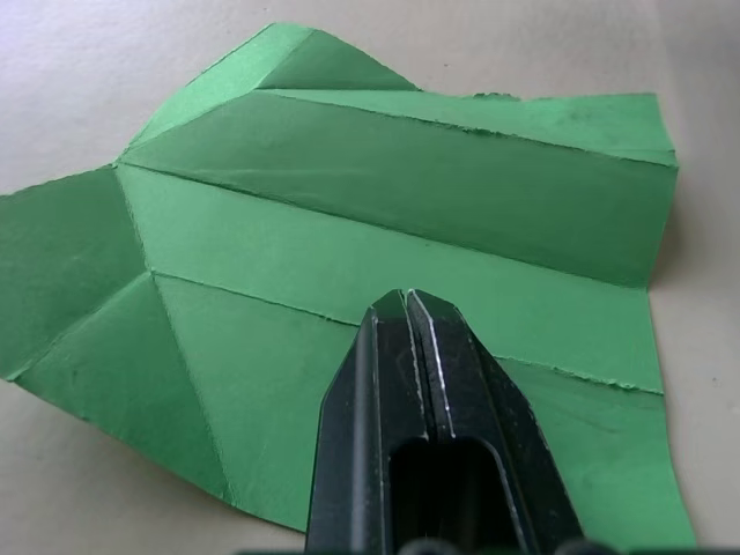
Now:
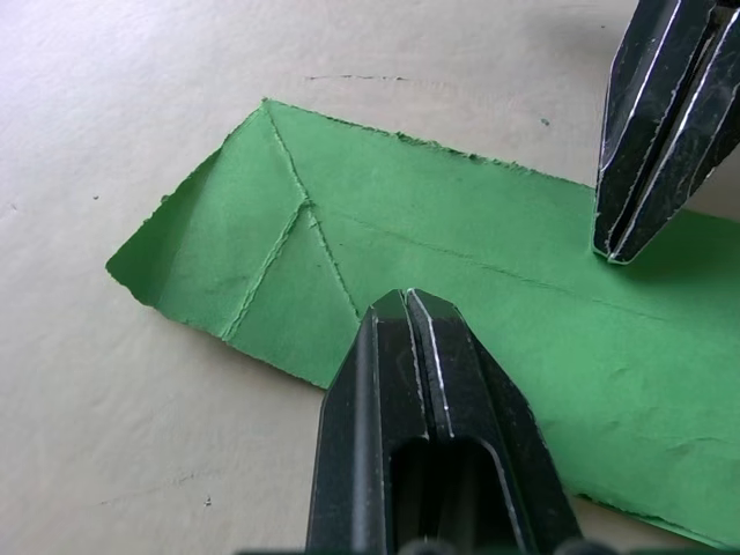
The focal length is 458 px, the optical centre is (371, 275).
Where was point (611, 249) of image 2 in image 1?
moved
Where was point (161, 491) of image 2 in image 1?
out of view
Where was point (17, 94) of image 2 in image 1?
out of view
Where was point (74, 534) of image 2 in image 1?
out of view
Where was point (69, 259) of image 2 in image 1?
out of view
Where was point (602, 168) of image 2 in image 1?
moved
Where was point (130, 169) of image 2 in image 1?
out of view
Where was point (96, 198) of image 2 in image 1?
out of view
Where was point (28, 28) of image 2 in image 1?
out of view
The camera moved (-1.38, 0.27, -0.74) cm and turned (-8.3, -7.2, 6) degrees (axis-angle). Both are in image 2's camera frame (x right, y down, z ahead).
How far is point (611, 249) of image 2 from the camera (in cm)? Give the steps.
Match in image 1: it moved, so can't triangulate
Estimated depth ≈ 10.6 cm
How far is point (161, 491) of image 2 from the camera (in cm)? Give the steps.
Match in image 1: out of view, so can't triangulate
Estimated depth ≈ 9.2 cm
